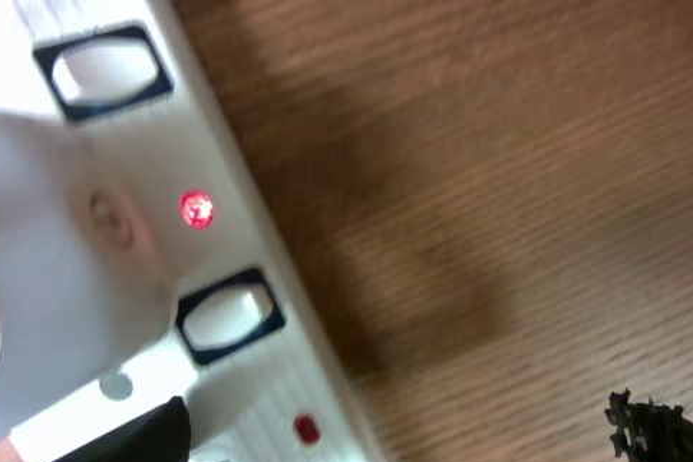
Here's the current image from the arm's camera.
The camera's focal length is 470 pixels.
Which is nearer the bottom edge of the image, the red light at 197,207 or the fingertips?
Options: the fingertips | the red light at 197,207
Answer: the fingertips
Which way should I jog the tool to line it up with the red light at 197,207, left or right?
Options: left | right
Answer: left
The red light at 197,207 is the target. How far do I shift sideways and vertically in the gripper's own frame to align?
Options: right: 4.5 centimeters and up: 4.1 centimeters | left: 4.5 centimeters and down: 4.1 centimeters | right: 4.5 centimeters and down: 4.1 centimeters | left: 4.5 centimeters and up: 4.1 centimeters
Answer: left: 4.5 centimeters and up: 4.1 centimeters
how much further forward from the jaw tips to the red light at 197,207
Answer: 2.0 centimeters.
